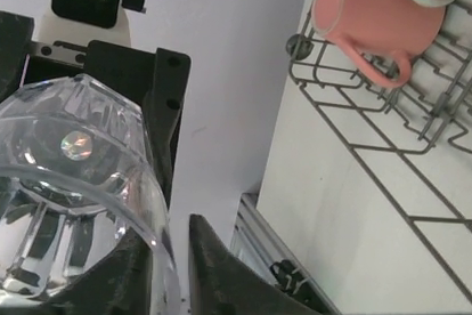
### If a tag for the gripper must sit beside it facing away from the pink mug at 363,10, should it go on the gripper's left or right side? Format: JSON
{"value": "left"}

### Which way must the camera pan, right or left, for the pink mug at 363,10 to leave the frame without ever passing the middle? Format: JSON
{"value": "left"}

